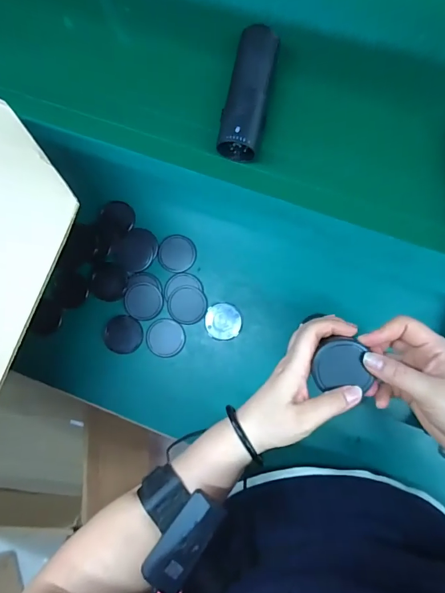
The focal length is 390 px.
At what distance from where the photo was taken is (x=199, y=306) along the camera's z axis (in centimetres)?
51.6

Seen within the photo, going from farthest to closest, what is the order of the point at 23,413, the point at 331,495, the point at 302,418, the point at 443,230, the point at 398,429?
the point at 23,413, the point at 443,230, the point at 398,429, the point at 331,495, the point at 302,418

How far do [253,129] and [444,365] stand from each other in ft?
1.17

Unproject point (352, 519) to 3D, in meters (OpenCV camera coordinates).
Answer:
(0.118, 0.202, 0.349)

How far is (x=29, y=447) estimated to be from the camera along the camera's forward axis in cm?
114.4

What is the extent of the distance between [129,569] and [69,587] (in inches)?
1.73

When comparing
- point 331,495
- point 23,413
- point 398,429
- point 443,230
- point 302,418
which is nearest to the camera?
point 302,418

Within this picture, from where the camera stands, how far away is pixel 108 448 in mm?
898

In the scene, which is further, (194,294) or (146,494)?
(194,294)

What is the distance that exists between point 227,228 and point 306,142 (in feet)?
0.53

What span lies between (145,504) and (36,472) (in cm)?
102.6

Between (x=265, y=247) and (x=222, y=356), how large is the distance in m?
0.16

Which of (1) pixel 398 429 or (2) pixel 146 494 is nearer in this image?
(2) pixel 146 494

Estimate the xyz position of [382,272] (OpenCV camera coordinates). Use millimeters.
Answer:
(219, -33, 528)

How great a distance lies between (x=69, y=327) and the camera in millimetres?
527

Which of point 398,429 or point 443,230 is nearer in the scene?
point 398,429

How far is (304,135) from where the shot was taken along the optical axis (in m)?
0.53

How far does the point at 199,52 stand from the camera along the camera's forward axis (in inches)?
39.69

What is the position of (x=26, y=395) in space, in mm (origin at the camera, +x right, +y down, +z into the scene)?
(-581, 294, 1144)

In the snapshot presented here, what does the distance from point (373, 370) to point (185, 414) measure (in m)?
0.26

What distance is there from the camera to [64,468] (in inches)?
46.60

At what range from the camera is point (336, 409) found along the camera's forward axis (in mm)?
323

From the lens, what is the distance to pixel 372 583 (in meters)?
0.23
